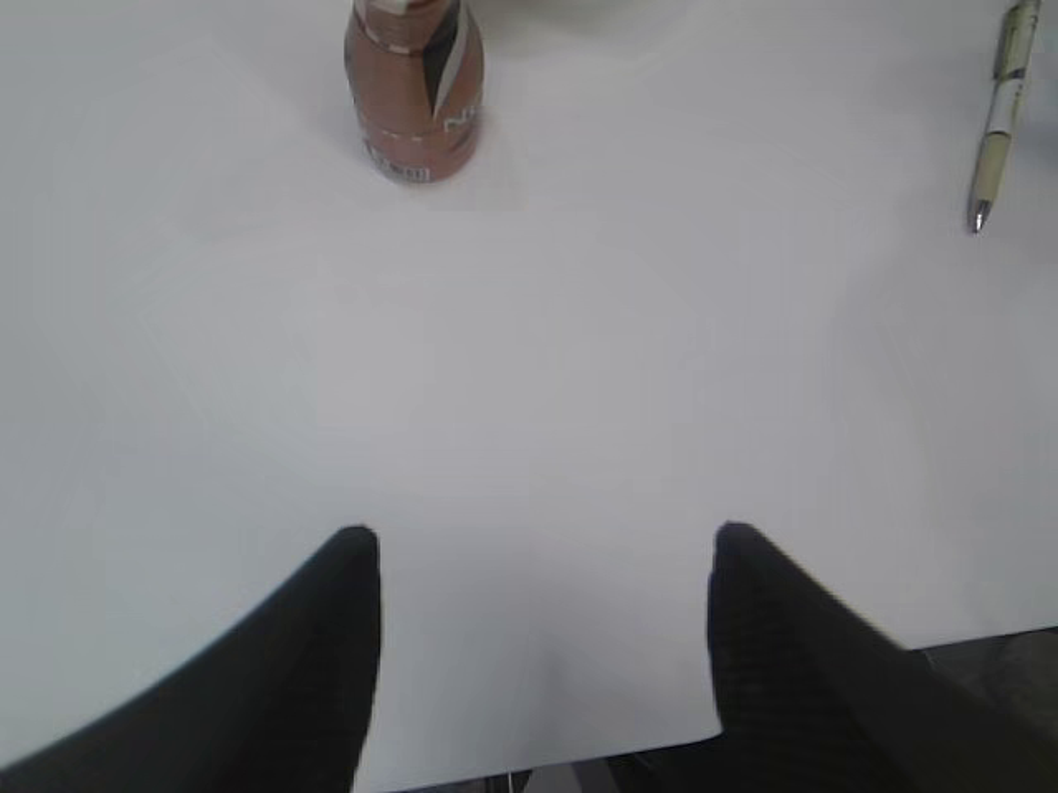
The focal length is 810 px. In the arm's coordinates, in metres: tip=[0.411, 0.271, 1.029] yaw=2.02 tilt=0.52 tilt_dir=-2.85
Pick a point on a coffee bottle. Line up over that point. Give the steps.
Coffee bottle: pixel (414, 50)
Spot straight below the gripper: (487, 520)
Gap right in the picture ≈ -0.031 m
Gap up in the picture ≈ 0.173 m
Picture right, in the arm's axes = (cos(yaw), sin(yaw)) = (cos(2.02), sin(2.02)) = (-0.434, 0.901)
Picture up, in the arm's axes = (-sin(yaw), cos(yaw)) = (-0.901, -0.434)
Move = gap right * picture right + gap up * picture up = -0.031 * (-0.434, 0.901) + 0.173 * (-0.901, -0.434) = (-0.142, -0.103) m
Target = tip + move = (0.411, 0.271) + (-0.142, -0.103) = (0.269, 0.168) m
Distance to move = sqrt((-0.142)^2 + (-0.103)^2) = 0.175 m
Lined up before the move (within 0.02 m)? 0.175 >= 0.02, so no
